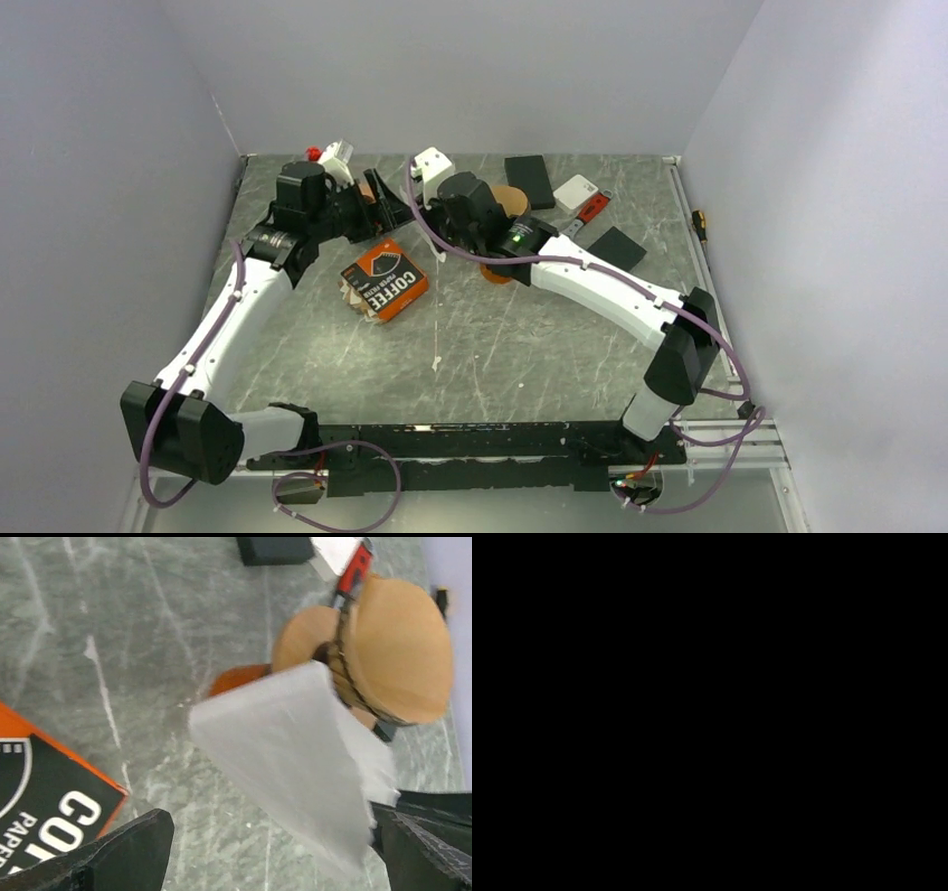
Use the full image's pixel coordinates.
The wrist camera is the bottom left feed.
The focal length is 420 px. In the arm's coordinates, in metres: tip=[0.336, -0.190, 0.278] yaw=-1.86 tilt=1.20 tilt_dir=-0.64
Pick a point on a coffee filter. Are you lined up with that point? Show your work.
Coffee filter: pixel (290, 767)
Where the gripper would land if it went straight down: (70, 829)
Error right in the image ≈ 0.012 m
Error up in the image ≈ 0.020 m
Image right, in the arm's axes = (cos(yaw), sin(yaw)) = (cos(-1.86), sin(-1.86)) = (-0.285, -0.958)
Image up, in the arm's axes = (-sin(yaw), cos(yaw)) = (0.958, -0.285)
Move = error right × image right + error up × image up = 0.012 × (-0.285, -0.958) + 0.020 × (0.958, -0.285) = (0.016, -0.017) m
New position = tip + move = (0.336, -0.190) + (0.016, -0.017) = (0.352, -0.207) m
Distance to move = √(0.016² + (-0.017)²) = 0.023 m
Lined up (within 0.02 m)? 0.023 ≥ 0.02, so no
